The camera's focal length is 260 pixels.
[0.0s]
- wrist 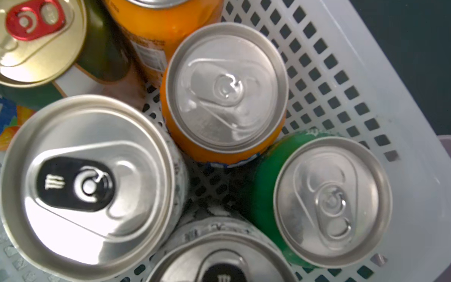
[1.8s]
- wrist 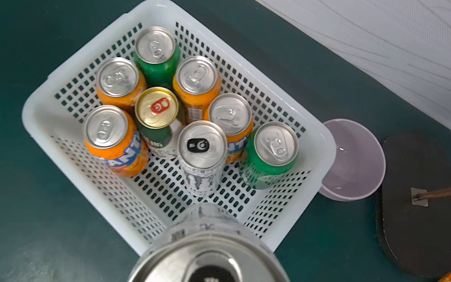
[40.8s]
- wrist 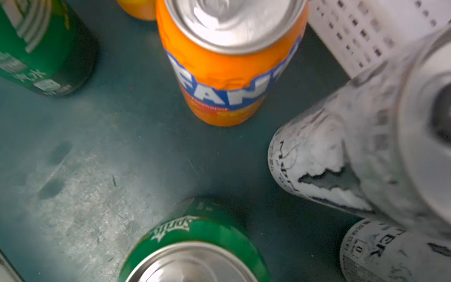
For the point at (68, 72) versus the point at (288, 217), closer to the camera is the point at (68, 72).
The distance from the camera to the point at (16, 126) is 19.6 centimetres.
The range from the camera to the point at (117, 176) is 19.8 centimetres.
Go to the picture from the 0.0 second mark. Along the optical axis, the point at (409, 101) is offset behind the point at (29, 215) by 7.8 centimetres.
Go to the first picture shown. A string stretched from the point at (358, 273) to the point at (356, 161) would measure 7.2 centimetres.
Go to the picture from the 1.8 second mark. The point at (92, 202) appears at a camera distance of 28.2 centimetres.
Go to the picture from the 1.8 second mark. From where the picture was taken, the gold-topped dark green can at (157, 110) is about 32.3 centimetres away.
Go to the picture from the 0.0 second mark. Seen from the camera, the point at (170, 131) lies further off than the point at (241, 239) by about 4.0 centimetres.
